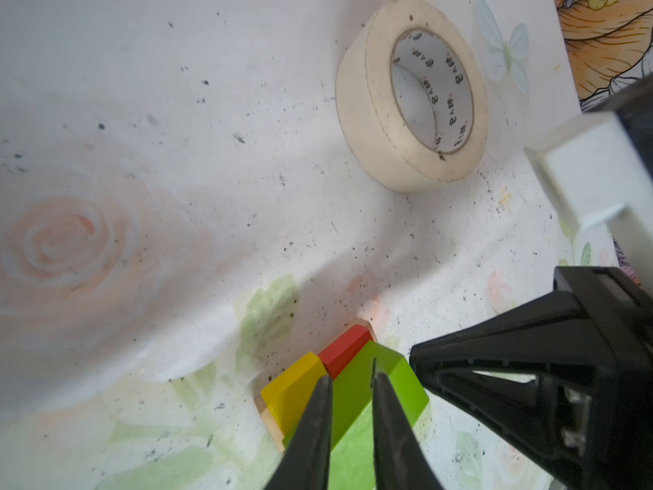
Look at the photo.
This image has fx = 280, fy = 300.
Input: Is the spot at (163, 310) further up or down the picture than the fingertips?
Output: In the picture, the spot at (163, 310) appears further up.
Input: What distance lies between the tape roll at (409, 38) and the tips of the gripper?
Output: I'd put it at 8.1 in.
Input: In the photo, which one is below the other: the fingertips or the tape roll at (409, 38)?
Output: In the photo, the fingertips are below the tape roll at (409, 38).
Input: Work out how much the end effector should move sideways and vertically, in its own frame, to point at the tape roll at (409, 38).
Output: Move the gripper 1.6 in right and 4.6 in up.
